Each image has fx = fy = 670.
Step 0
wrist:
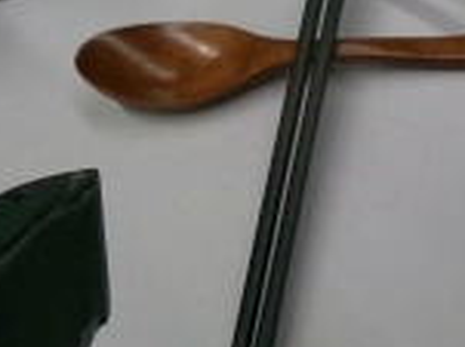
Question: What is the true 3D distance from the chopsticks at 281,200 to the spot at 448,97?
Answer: 2.6 inches

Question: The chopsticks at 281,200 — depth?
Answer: 7.9 inches

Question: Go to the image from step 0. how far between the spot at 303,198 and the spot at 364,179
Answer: 0.8 inches

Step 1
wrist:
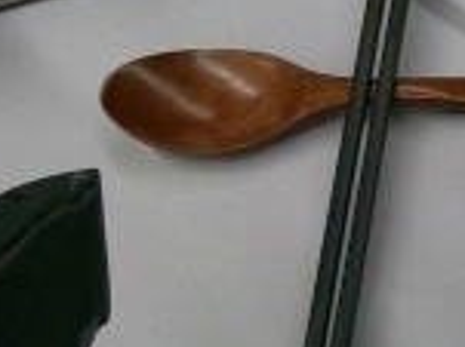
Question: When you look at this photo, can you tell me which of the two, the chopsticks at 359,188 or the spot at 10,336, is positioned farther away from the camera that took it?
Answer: The chopsticks at 359,188

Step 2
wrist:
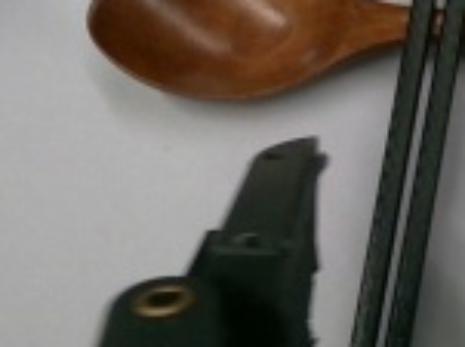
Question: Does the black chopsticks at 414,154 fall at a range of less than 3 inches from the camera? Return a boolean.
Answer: False

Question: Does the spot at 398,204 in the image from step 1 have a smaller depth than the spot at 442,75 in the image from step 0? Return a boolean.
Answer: True

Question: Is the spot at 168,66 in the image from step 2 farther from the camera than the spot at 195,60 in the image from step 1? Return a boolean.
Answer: False

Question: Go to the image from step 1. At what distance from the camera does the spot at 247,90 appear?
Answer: 8.3 inches

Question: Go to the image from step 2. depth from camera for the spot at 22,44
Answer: 8.0 inches

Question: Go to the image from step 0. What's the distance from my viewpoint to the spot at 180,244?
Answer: 8.1 inches

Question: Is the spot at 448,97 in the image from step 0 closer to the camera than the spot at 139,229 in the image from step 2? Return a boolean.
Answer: False

